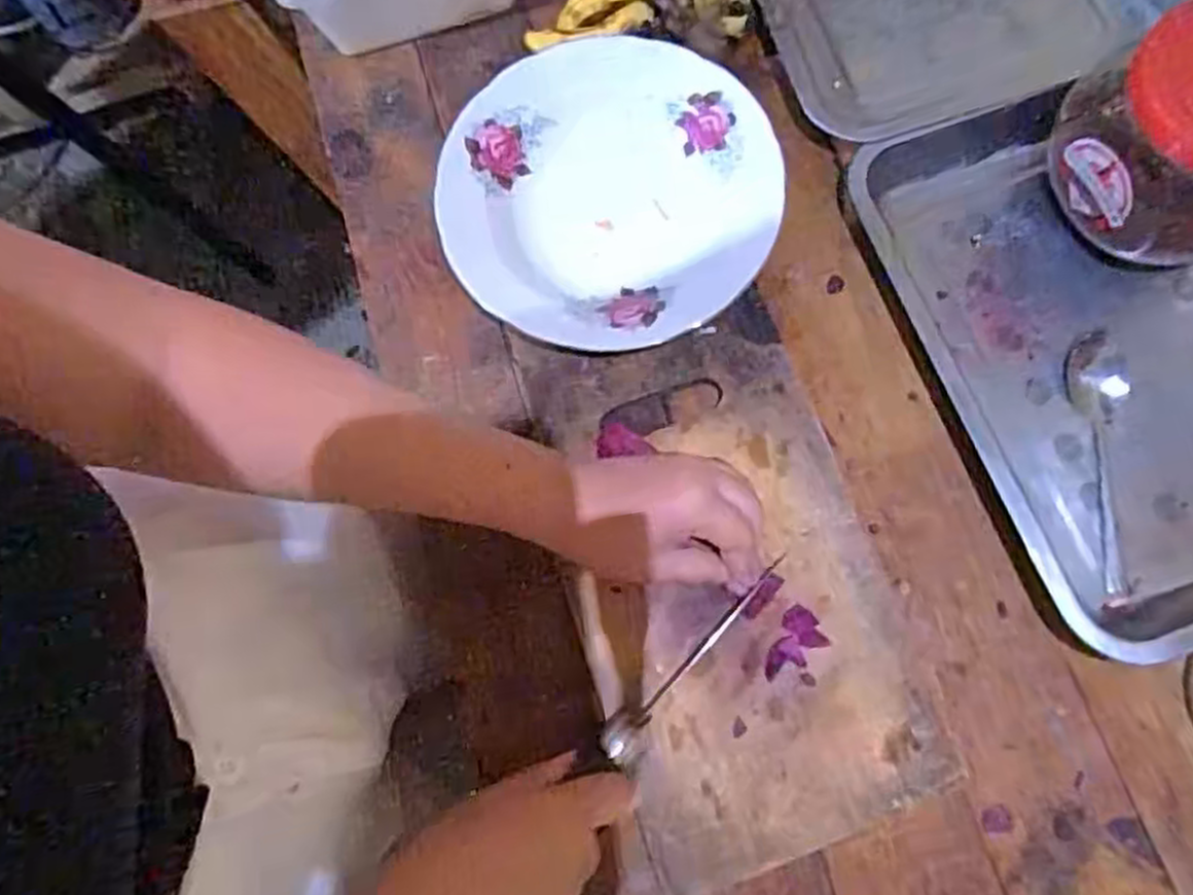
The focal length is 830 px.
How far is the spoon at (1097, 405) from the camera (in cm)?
48.9
